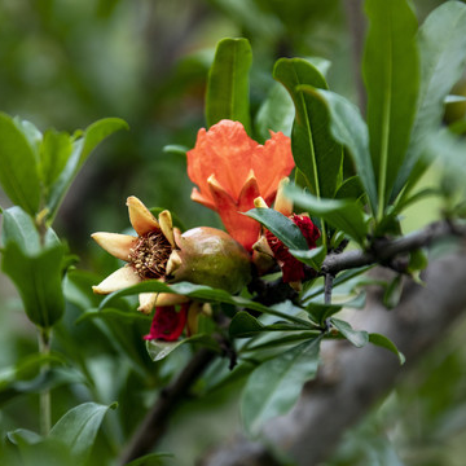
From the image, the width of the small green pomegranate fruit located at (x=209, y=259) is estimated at 0.7 in.
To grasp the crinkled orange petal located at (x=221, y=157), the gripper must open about 0.7 in.
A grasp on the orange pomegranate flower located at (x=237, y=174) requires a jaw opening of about 1.2 in.
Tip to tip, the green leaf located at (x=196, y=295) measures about 2.5 in.
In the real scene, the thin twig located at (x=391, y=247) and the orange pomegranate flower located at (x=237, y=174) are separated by 2.1 in, point to point.
